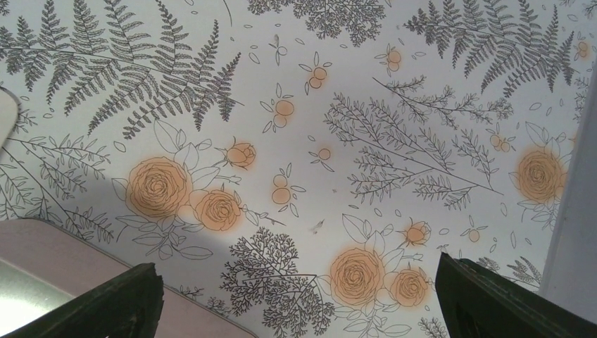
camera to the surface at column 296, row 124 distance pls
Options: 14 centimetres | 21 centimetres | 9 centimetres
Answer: 21 centimetres
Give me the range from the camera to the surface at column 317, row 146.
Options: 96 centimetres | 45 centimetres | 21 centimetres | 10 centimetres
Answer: 21 centimetres
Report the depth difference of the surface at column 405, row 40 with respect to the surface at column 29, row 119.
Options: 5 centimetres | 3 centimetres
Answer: 5 centimetres
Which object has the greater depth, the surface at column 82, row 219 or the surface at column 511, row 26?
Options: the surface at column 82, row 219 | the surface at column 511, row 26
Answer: the surface at column 511, row 26
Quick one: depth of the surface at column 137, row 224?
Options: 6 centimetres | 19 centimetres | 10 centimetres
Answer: 19 centimetres
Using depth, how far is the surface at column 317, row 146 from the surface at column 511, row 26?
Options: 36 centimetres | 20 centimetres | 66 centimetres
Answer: 20 centimetres
